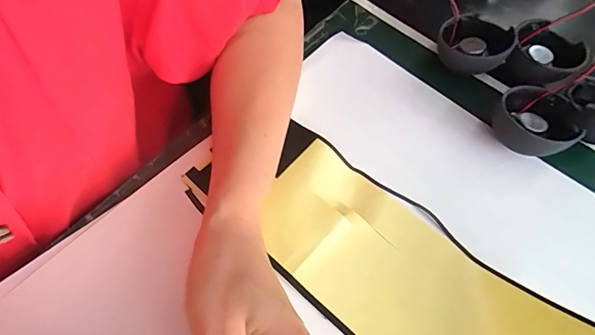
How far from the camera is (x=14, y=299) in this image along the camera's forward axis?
259mm

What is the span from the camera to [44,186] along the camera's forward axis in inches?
9.27

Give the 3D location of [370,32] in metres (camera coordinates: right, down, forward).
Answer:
(0.071, -0.138, 0.422)

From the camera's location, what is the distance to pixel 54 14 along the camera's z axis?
19.1 cm

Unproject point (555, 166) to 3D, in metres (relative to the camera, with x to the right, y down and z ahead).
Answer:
(0.210, 0.000, 0.365)

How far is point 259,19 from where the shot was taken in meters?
0.315

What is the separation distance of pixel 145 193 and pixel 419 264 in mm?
213

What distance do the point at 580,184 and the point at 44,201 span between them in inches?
16.34

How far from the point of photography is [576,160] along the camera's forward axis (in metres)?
0.375

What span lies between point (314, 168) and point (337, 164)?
0.84 inches

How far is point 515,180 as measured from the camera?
390 millimetres

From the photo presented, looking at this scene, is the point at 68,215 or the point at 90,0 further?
the point at 68,215

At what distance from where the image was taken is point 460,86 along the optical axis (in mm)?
398

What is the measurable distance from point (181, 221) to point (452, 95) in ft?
0.885

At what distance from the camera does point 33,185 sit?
8.97 inches

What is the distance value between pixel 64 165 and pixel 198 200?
0.327 ft

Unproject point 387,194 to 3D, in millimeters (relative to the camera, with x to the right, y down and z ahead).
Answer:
(69, 22, 330)

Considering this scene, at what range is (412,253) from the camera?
30.7 centimetres

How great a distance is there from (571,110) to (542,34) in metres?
0.099

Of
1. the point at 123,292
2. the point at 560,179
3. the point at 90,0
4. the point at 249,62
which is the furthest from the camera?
the point at 560,179

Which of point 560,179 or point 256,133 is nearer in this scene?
point 256,133

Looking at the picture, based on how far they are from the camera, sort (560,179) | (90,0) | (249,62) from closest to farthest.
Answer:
1. (90,0)
2. (249,62)
3. (560,179)

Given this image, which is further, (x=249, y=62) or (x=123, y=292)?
(x=249, y=62)
